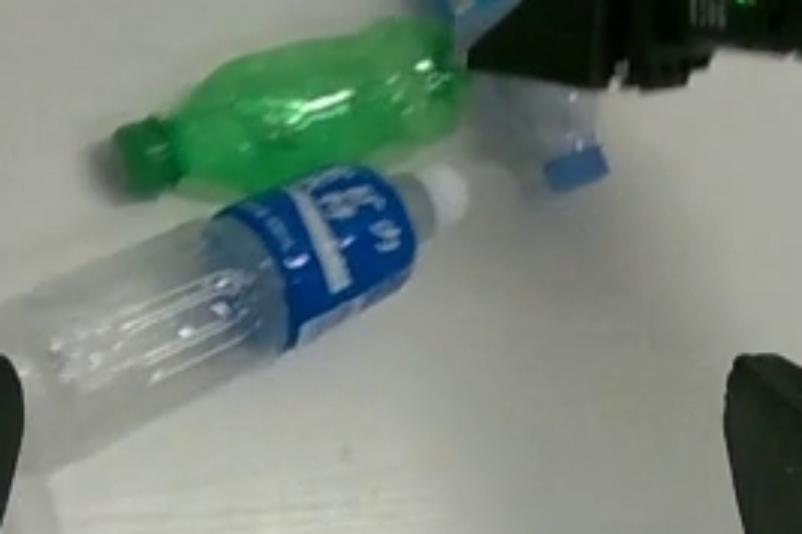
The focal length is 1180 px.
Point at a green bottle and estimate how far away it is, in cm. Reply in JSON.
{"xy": [378, 95], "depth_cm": 52.3}
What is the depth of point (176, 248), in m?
0.446
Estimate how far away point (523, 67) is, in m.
0.542
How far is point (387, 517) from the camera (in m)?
0.495
